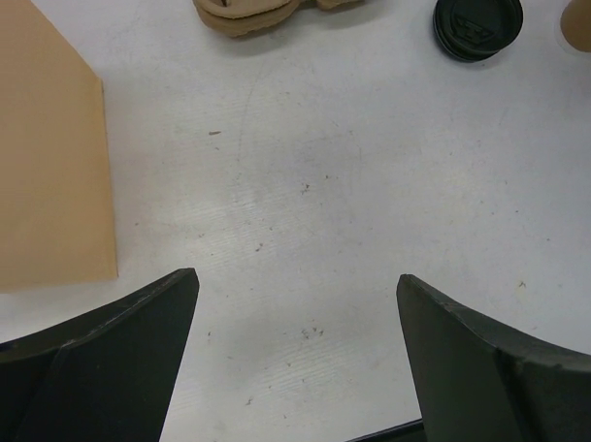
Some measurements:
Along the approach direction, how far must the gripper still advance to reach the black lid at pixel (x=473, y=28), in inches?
Around 14.6 inches.

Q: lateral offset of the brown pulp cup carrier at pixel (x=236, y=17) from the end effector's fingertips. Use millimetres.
Left: 66 millimetres.

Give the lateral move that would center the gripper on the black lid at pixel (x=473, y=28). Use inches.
Right: 7.3 inches.

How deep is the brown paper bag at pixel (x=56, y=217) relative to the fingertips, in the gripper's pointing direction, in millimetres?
Around 103 millimetres.

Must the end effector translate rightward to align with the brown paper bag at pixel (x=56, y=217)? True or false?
False.

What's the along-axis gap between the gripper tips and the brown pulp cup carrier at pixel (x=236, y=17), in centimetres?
Around 29.6 centimetres.

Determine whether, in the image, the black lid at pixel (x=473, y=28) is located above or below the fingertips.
Above.

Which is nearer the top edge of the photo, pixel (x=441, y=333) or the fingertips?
The fingertips.

